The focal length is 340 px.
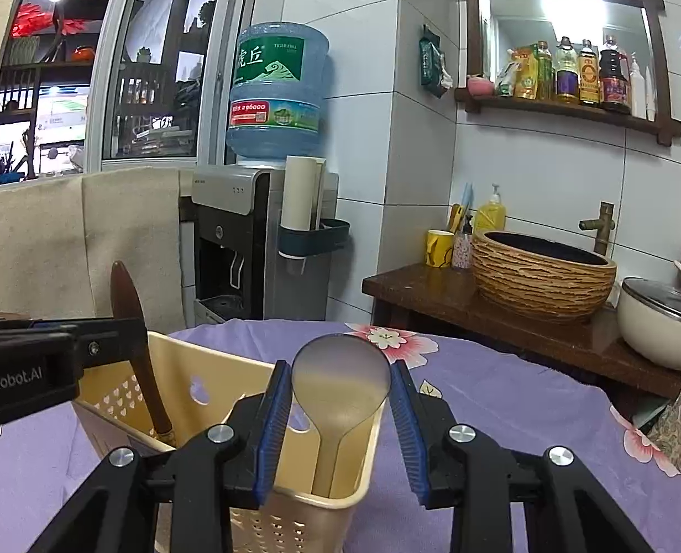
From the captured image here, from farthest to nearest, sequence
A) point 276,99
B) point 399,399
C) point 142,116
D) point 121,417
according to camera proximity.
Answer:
point 142,116
point 276,99
point 121,417
point 399,399

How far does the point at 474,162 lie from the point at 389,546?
1111 mm

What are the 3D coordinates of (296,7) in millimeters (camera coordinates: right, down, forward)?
(-151, -940, 907)

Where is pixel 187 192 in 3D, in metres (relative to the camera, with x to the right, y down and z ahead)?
(-0.457, -0.253, 0.927)

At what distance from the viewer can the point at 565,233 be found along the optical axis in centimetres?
87.6

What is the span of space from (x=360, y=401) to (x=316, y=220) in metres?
0.68

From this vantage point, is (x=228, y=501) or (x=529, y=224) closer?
(x=228, y=501)

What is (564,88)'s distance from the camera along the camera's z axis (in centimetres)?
71.3

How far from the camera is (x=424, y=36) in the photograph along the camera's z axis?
30.83 inches

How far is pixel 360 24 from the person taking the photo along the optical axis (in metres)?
0.77

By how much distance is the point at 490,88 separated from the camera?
86.7cm

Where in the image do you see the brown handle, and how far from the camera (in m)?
(130,312), 0.138 m

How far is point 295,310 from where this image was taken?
93.7cm

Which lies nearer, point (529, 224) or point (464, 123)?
point (529, 224)

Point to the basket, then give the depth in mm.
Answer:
[284, 543], 106 mm

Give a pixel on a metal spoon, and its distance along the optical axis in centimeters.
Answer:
(341, 378), 12.1 centimeters

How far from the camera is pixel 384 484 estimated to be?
0.26 metres

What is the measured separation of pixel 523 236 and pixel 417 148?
1.302 feet

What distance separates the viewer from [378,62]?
76.5 centimetres

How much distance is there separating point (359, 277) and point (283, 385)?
33.04 inches
